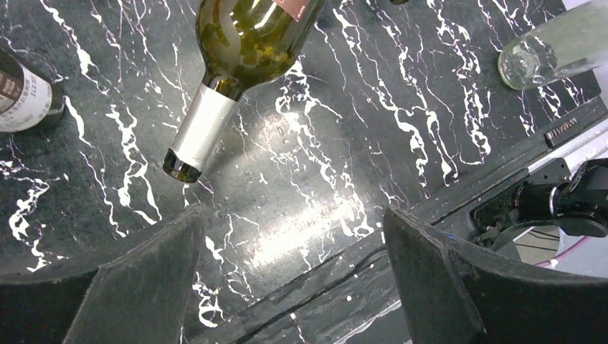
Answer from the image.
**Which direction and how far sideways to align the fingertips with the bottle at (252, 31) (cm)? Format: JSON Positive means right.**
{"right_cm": -2.6}

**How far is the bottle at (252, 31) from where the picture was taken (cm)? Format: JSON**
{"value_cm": 18.9}

